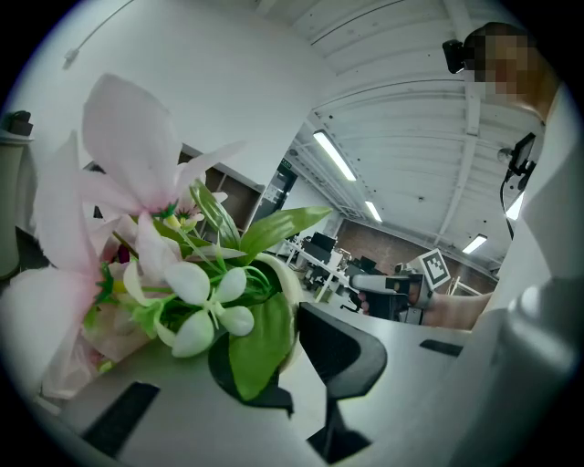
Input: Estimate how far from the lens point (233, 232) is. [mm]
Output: Depth: 111 millimeters.
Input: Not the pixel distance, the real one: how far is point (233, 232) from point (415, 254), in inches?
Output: It comes to 208.1 inches.
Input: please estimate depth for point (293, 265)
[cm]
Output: Roughly 348.5 centimeters.
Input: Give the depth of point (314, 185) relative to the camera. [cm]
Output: About 429.0 centimeters.
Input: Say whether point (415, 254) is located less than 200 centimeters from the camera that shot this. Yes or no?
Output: No.
